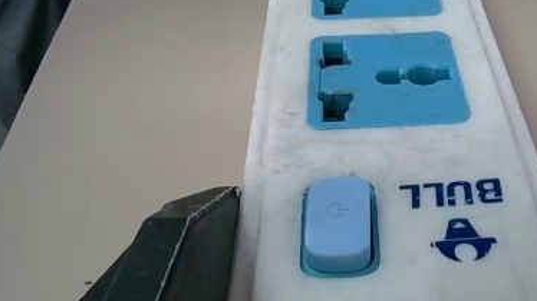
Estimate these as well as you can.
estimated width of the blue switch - 0.011 metres
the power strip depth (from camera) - 0.085 metres
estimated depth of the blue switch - 0.090 metres
